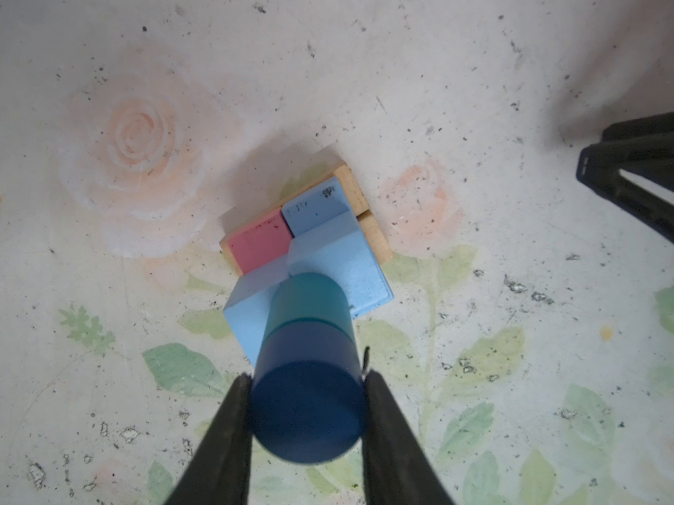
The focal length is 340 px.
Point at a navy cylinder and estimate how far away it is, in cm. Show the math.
Location: (308, 408)
Endpoints: (255, 368), (360, 368)
Size in the image = 360 - 255 = 105 px
Actual size ≈ 2.6 cm
Depth = focal length * actual size / size in the image = 340 * 2.6 / 105 = 8.4 cm
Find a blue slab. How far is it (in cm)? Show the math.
Location: (322, 203)
Endpoints: (286, 221), (343, 193)
Size in the image = sqrt((343 - 286)^2 + (221 - 193)^2) = 64 px
Actual size ≈ 2.8 cm
Depth = focal length * actual size / size in the image = 340 * 2.8 / 64 = 14.9 cm
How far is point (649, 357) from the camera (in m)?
0.196
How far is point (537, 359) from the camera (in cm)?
19.8
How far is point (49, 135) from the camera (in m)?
0.180
